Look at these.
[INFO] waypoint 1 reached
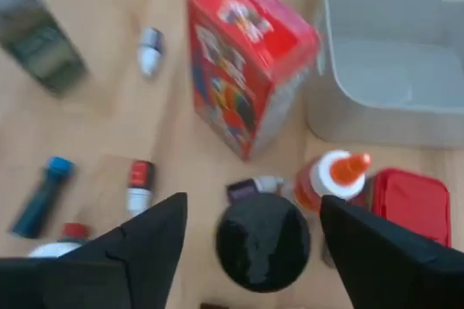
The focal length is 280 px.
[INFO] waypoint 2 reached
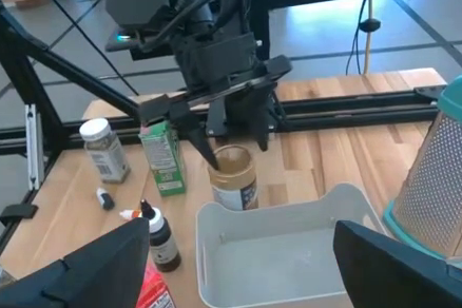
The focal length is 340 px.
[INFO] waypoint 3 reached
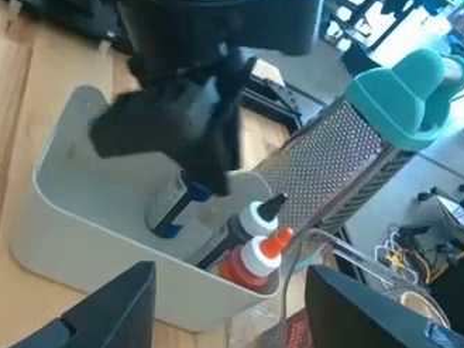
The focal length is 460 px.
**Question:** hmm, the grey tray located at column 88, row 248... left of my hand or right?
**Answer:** left

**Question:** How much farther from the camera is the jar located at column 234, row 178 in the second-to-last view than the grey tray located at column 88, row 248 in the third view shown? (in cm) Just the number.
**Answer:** 10.5

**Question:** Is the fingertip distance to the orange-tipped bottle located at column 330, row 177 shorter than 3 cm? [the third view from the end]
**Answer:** no

